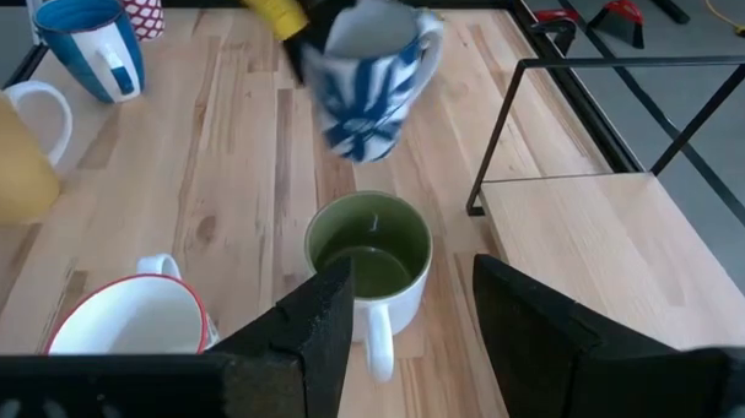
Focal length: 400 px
Q: gripper to the blue-and-white patterned mug at (371, 81) move?? left right up down fwd back
Give it in cm.
A: Left 2 centimetres, up 4 centimetres, forward 18 centimetres.
Q: how far do I still have to push forward to be even with the olive green mug at (371, 262)
Give it in cm.
A: Approximately 24 centimetres.
Q: Sideways distance, fingertips to the olive green mug at (371, 262) in cm?
A: Left 2 centimetres.
